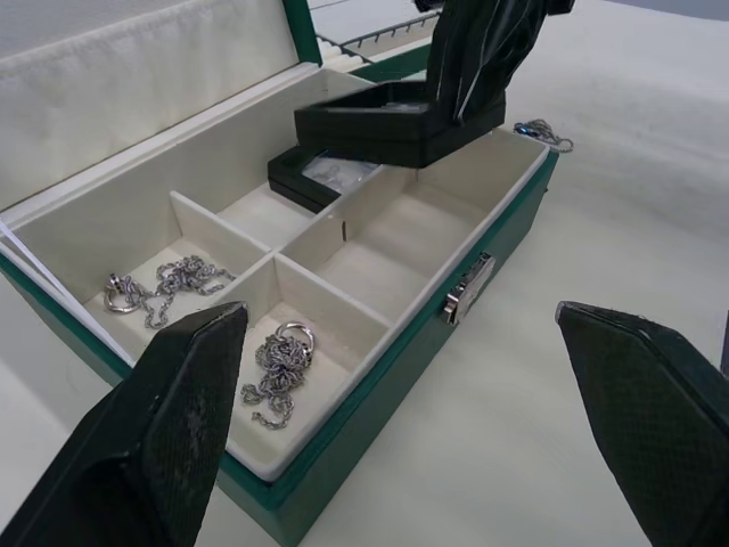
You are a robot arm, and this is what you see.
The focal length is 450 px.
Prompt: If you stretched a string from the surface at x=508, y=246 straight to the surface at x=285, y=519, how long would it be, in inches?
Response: 6.9

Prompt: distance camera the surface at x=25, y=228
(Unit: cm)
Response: 19.4

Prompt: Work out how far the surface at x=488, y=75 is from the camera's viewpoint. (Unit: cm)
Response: 16.4

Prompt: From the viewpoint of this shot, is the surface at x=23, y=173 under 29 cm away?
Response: yep

